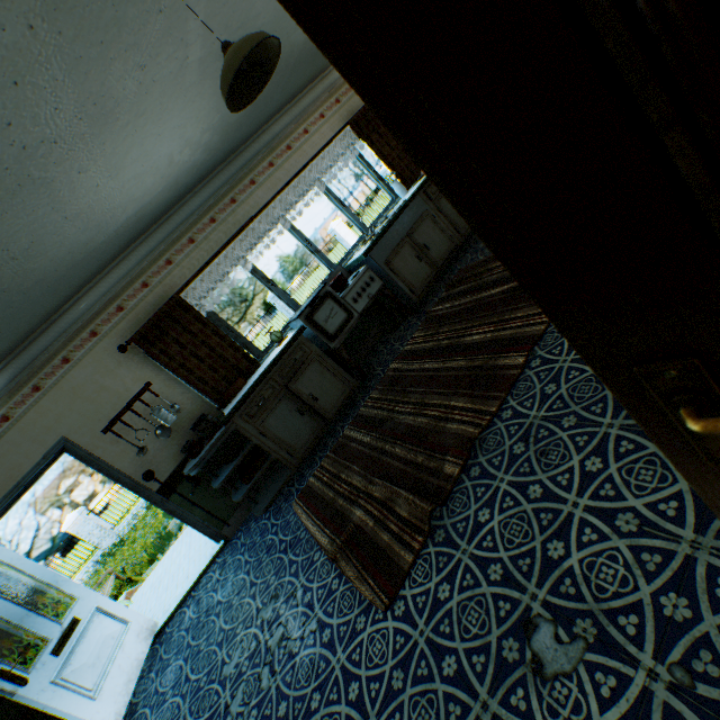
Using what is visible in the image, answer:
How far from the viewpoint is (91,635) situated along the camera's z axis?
3.79 metres

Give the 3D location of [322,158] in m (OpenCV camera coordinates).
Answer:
(-0.57, -3.06, 5.46)

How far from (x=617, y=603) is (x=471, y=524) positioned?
767 millimetres

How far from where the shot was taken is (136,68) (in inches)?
92.8

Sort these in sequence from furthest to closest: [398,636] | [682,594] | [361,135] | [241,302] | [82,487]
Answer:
1. [241,302]
2. [82,487]
3. [361,135]
4. [398,636]
5. [682,594]

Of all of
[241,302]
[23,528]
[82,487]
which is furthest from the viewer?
[241,302]

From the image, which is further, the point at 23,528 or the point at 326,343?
the point at 23,528

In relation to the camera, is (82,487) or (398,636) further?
(82,487)

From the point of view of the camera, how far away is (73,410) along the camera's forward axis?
4090mm

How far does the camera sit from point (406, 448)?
9.76ft

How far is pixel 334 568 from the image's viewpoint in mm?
2664

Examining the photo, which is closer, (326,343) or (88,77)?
(88,77)

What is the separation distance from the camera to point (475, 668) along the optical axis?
4.97 ft

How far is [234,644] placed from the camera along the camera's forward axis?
9.81ft

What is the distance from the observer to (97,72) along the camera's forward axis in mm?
2137

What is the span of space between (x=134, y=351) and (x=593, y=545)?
4.76 meters

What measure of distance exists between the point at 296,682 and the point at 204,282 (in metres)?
4.23

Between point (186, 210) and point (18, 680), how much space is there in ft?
16.3

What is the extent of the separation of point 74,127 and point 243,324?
240 ft

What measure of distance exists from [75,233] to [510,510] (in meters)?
4.00

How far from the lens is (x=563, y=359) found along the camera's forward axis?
2338mm

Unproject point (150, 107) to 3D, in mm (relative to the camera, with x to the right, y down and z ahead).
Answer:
(-1603, -1929, 2750)

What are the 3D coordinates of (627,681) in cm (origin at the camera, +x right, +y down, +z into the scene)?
(86, 103, 116)
